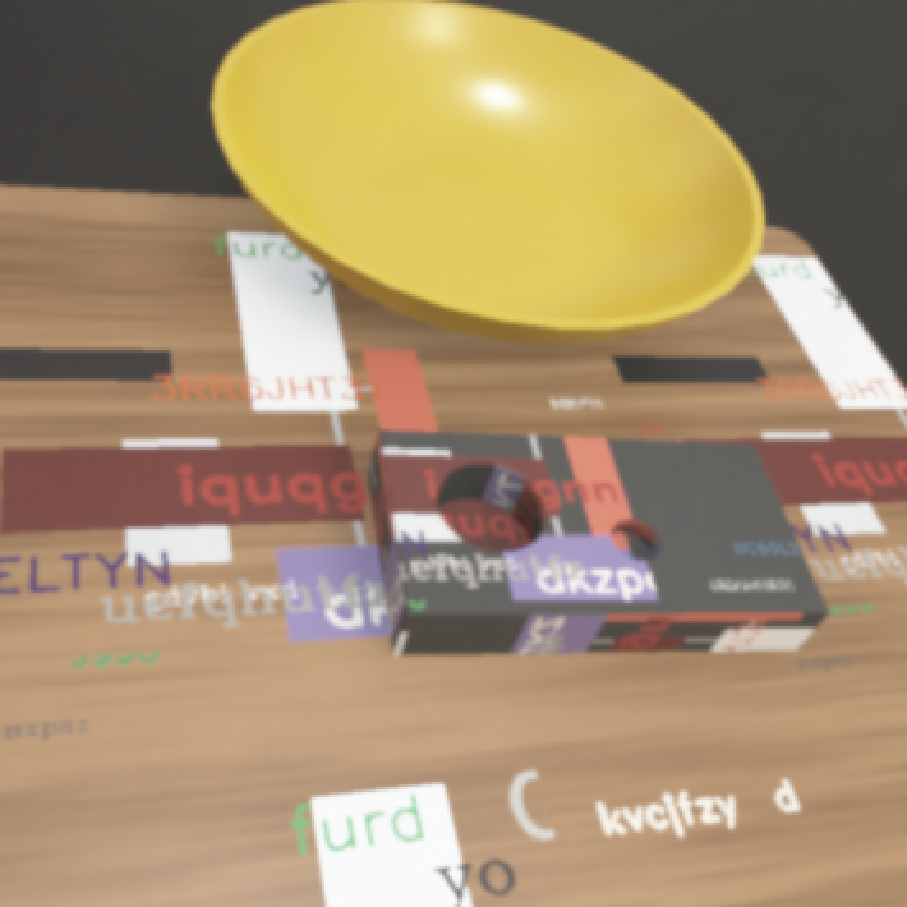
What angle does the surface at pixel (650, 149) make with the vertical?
Around 45 degrees.

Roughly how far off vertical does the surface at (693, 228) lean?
Around 48 degrees.

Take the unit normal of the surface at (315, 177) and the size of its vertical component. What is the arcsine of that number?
Around 64 degrees.

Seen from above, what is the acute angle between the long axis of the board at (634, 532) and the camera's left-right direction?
Around 9 degrees.

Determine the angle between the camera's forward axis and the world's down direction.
Around 45 degrees.

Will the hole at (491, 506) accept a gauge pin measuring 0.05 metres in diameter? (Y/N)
N.

